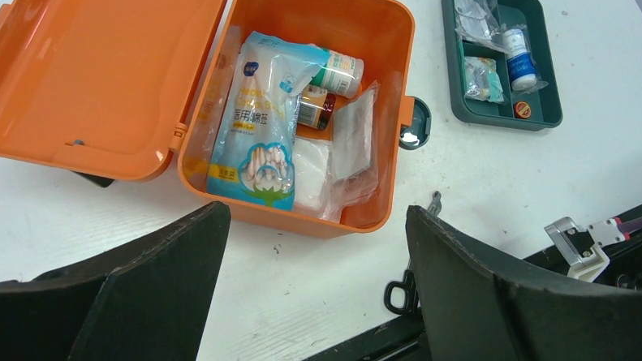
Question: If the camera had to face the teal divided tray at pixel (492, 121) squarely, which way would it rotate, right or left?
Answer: right

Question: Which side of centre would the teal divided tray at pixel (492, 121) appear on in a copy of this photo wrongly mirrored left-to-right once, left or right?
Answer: left

